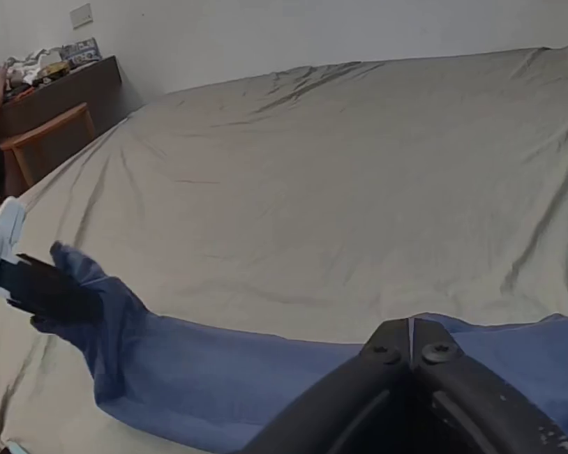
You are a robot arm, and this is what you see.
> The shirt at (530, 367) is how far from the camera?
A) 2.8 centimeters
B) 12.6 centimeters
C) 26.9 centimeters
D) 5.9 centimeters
C
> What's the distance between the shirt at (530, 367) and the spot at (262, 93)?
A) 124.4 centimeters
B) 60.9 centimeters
A
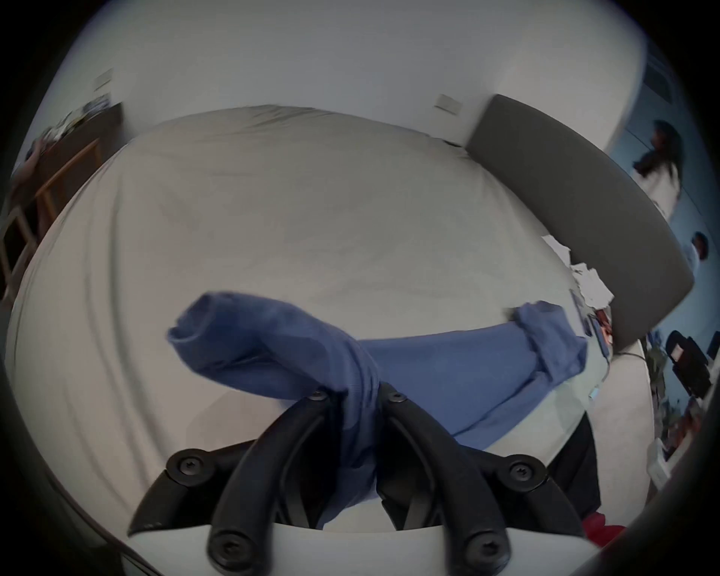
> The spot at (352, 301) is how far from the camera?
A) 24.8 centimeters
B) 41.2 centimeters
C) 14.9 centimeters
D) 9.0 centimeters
A
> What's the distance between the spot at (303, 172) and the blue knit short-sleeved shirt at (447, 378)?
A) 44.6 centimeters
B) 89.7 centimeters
A
